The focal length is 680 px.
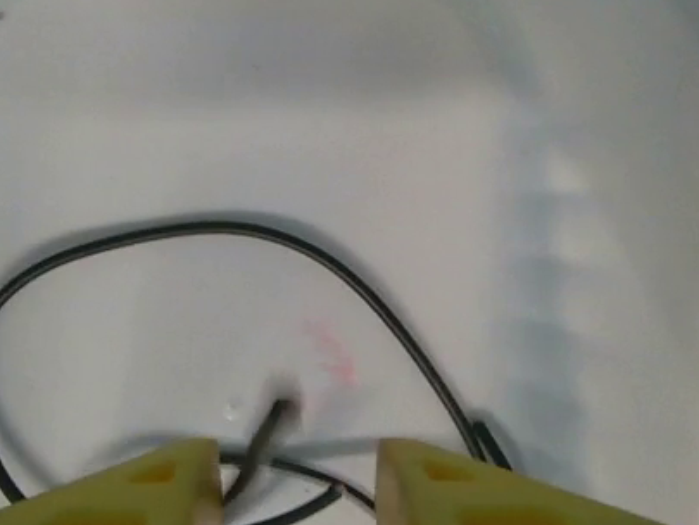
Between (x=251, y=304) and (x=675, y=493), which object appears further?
(x=251, y=304)

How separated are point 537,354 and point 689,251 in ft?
0.180

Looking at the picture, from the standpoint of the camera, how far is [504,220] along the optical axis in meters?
0.169

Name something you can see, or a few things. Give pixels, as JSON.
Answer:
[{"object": "black cable", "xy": [252, 237]}]

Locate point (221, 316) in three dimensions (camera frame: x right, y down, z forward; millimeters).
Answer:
(-31, 13, 165)

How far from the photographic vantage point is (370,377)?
17.2 cm

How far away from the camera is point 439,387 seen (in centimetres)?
17.3

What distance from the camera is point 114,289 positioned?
0.525 feet

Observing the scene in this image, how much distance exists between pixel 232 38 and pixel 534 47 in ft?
0.229

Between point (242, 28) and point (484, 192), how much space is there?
7.1 centimetres

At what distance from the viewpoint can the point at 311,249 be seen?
165mm

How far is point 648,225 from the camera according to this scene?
130 millimetres

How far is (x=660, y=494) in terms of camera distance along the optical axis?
0.129m

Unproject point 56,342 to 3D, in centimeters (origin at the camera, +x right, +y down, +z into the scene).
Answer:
(-7.1, 2.0, 15.9)

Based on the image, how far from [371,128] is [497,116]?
0.030m

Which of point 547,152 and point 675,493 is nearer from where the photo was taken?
point 675,493

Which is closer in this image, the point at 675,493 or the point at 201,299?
the point at 675,493

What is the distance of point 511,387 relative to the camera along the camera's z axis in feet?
0.566
